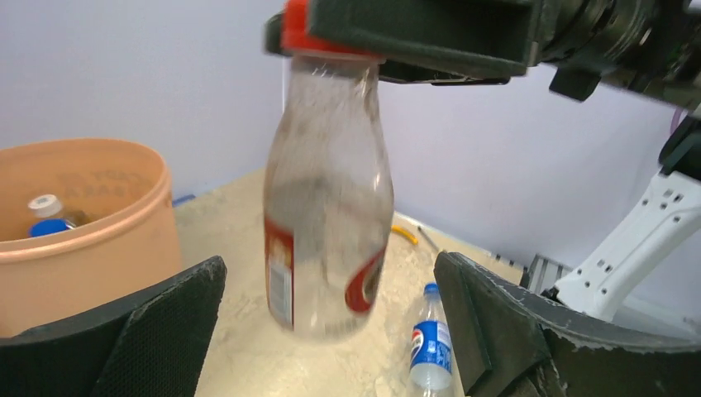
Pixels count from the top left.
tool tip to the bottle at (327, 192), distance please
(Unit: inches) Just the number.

1.2

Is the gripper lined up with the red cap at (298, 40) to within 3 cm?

No

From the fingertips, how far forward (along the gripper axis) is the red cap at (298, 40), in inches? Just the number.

1.5

